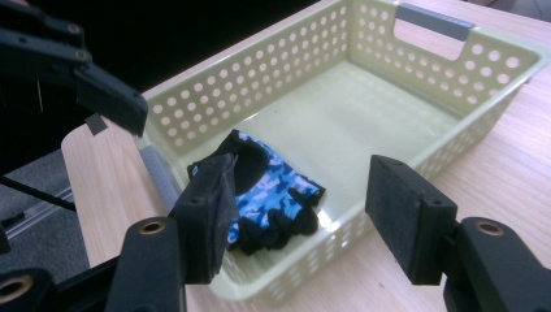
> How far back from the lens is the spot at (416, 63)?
305 mm
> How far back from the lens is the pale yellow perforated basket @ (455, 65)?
272 mm
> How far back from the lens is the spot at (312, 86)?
359 mm
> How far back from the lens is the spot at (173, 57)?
970 mm
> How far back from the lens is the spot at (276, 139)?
314 mm
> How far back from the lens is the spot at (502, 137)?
268 mm
